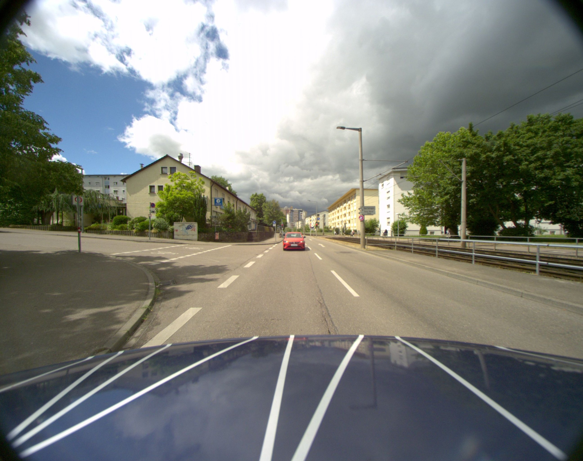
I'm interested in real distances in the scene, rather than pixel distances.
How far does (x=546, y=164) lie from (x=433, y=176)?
936 cm

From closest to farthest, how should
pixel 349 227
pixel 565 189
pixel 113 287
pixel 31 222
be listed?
pixel 113 287
pixel 565 189
pixel 31 222
pixel 349 227

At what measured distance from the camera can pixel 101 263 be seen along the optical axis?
8.41 m

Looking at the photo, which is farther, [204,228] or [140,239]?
[204,228]

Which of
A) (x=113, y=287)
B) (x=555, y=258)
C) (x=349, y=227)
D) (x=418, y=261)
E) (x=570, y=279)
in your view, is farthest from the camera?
(x=349, y=227)

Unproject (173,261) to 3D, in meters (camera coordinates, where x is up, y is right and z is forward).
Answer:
(-1.41, -5.99, 10.27)

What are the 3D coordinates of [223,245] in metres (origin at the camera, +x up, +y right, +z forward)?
(-1.18, -6.67, 19.75)

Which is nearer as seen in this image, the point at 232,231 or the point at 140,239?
the point at 140,239

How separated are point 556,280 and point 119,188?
303 ft

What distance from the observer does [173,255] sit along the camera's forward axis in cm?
1197

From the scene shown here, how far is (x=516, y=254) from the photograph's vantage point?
1284 centimetres

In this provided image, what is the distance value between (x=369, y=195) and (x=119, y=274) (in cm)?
6415

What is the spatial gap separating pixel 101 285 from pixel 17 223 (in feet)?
81.5

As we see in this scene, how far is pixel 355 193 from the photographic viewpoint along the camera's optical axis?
2552 inches

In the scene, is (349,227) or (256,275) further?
(349,227)

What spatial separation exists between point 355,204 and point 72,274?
66109 millimetres

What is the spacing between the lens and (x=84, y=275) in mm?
6609

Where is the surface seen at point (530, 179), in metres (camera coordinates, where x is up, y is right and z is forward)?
(4.25, 19.02, 16.34)

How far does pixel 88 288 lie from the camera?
18.0 ft

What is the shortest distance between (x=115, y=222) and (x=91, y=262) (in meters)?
15.3

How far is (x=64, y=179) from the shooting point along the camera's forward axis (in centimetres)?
672

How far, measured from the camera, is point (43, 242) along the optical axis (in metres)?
12.9

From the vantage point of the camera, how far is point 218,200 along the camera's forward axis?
83.7 feet
